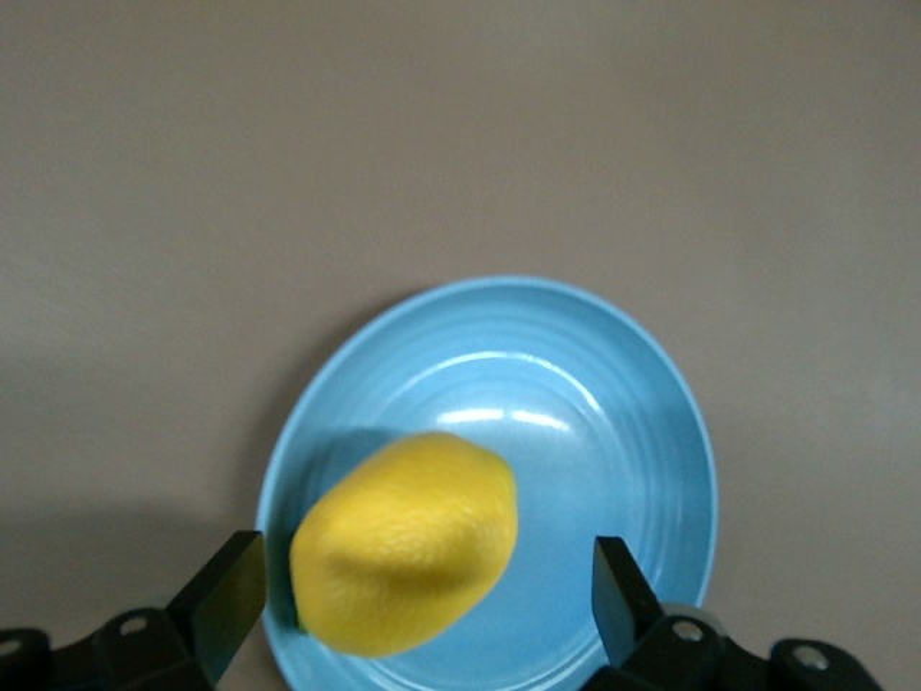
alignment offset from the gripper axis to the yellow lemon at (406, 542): left: 0.3in, then up: 0.2in
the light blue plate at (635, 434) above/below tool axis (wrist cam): up: 0.6in
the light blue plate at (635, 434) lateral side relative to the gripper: right
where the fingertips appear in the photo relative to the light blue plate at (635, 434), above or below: below
